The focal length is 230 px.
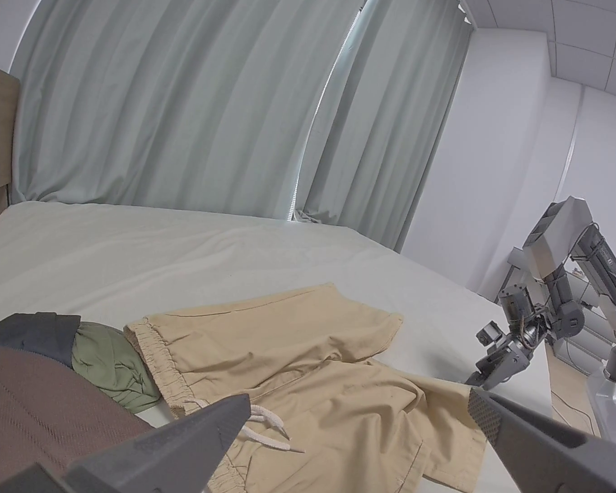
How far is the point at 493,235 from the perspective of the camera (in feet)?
5.854

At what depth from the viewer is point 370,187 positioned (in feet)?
5.955

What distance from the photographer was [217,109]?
101.6cm

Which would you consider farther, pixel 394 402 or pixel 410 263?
pixel 410 263

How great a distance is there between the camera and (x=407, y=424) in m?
0.232

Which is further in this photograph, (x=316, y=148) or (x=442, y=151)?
(x=442, y=151)

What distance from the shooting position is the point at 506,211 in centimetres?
176.7

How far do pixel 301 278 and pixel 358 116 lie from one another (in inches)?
49.67

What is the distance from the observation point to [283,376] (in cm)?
27.3

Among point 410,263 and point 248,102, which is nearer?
point 248,102

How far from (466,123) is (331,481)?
2632 mm

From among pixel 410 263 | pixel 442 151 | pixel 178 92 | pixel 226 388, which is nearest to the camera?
pixel 226 388

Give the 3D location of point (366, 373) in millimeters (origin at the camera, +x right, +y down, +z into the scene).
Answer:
(76, 175, 288)

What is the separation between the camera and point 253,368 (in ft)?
0.834

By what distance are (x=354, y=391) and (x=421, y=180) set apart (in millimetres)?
2267

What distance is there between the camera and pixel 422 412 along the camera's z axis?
0.861 feet

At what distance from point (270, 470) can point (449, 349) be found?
18.23 inches

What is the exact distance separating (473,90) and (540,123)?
0.899 meters

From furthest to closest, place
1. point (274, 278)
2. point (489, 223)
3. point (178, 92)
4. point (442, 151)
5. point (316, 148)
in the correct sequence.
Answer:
point (442, 151) → point (489, 223) → point (316, 148) → point (178, 92) → point (274, 278)

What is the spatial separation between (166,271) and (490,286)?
2706 mm

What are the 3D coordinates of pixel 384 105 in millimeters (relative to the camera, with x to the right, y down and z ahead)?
(509, -1038, 1527)

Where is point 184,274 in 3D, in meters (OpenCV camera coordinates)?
(-0.278, 0.055, 0.504)

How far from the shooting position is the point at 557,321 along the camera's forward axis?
25.0cm
